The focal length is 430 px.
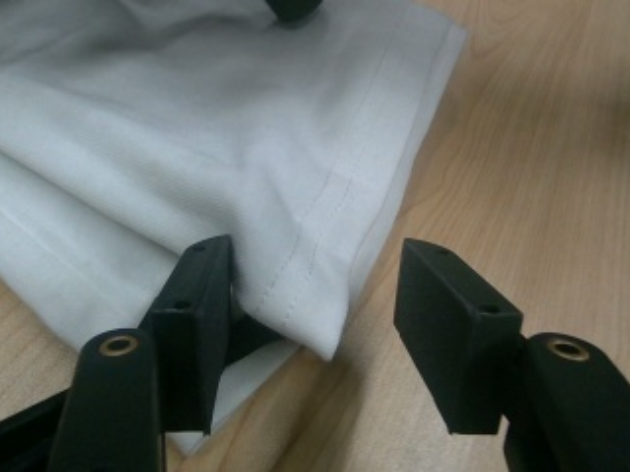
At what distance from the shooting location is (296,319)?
9.5cm

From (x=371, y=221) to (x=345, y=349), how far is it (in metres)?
0.038

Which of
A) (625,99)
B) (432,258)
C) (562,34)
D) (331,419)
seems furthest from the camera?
(562,34)

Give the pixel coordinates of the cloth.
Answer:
(152,126)

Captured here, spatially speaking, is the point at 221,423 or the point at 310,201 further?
the point at 310,201

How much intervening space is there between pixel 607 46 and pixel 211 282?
11.15 inches

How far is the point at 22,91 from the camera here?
0.403 ft

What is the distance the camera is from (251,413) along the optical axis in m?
0.104

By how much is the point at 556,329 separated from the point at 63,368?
0.142 metres

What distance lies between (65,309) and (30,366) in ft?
0.068

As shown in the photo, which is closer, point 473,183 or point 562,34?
point 473,183

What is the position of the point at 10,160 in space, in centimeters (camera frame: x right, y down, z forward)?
(-8.6, -2.1, 11.2)

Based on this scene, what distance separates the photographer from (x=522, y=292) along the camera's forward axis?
0.145m

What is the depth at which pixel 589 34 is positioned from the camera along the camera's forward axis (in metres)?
0.263

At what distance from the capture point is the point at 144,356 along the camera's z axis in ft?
0.194

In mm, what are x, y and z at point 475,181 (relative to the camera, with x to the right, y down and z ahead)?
(61, -21, 171)

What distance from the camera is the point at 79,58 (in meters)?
0.151

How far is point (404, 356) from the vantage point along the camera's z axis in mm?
123
